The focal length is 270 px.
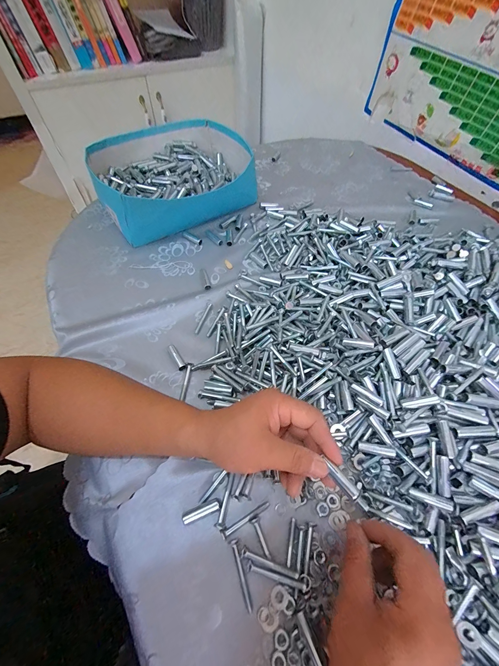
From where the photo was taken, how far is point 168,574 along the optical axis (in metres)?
0.26

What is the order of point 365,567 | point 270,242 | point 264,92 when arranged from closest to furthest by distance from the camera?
1. point 365,567
2. point 270,242
3. point 264,92

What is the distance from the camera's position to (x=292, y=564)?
265mm

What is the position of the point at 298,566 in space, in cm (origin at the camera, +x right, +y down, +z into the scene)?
(4.7, 22.2, 25.8)

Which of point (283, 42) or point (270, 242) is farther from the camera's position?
point (283, 42)

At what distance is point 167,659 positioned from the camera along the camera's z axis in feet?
0.77

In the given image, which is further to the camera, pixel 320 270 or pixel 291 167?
pixel 291 167

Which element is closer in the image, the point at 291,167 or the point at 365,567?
the point at 365,567

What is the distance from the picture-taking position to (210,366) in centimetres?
37.2

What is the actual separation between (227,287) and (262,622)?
0.40 m

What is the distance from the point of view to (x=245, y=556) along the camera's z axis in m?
0.27

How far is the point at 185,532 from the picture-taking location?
0.28m

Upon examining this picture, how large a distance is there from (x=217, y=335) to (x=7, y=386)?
9.33 inches

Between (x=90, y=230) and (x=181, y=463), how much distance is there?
46.2 centimetres

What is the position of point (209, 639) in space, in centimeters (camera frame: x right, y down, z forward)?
(-3.5, 27.0, 23.9)

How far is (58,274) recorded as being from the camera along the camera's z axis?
0.46 metres

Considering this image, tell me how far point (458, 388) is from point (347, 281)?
21.3 cm

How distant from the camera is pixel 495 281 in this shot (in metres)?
0.42

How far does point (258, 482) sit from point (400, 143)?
88.0 cm

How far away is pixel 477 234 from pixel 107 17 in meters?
1.23

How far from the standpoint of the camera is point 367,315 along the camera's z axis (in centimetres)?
40.7

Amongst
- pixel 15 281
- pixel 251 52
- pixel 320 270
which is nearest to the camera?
pixel 320 270

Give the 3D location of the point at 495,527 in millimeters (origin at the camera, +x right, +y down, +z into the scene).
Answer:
(232, 183, 257)
